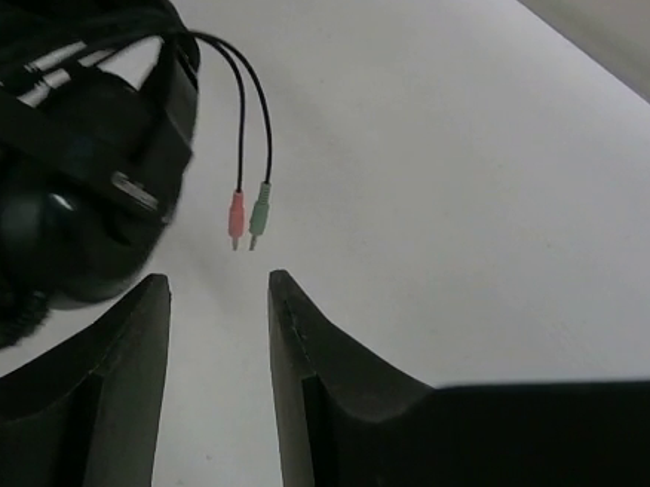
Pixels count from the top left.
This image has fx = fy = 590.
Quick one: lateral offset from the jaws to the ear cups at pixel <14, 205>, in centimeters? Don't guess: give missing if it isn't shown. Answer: 6.8 cm to the left.
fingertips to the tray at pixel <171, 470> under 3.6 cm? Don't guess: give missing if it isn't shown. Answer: missing
